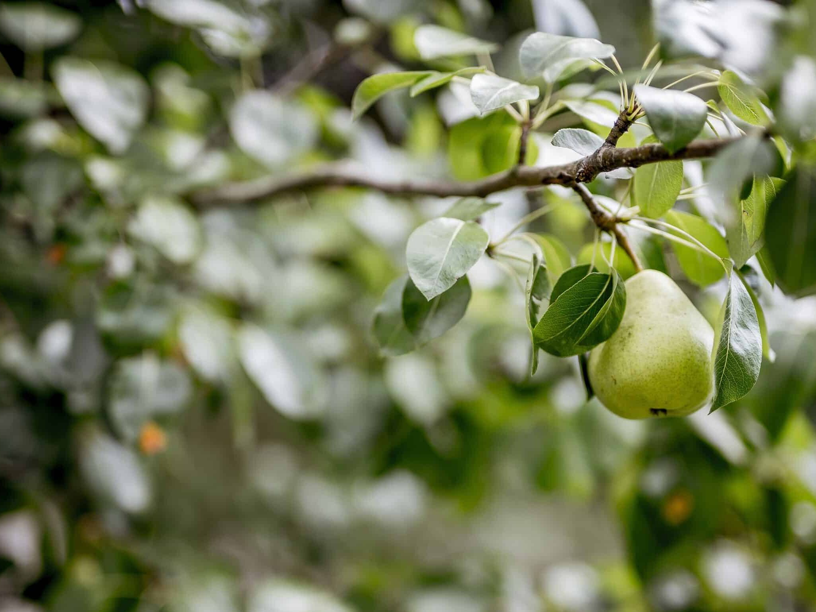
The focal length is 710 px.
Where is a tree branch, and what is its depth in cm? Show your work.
Location: (460, 189)
Endpoints: (188, 197), (733, 138)
Span in the image = √((733 − 188)² + (197 − 138)²) = 548 px
Physical span ≈ 33.4 cm
Depth = focal length × physical span / span in the image = 710 × 33.4 / 548 = 43.3 cm
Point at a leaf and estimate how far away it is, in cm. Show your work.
Location: (737, 346)
Endpoints: (732, 402), (739, 276)
Span in the image = √((739 − 732)² + (402 − 276)²) = 126 px
Physical span ≈ 6.0 cm
Depth = focal length × physical span / span in the image = 710 × 6.0 / 126 = 33.8 cm
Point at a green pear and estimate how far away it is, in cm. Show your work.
Location: (654, 353)
Endpoints: (641, 417), (670, 278)
Span in the image = √((670 − 641)² + (417 − 278)²) = 142 px
Physical span ≈ 7.3 cm
Depth = focal length × physical span / span in the image = 710 × 7.3 / 142 = 36.5 cm
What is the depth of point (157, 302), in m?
0.615
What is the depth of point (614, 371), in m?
0.366
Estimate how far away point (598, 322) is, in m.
0.351
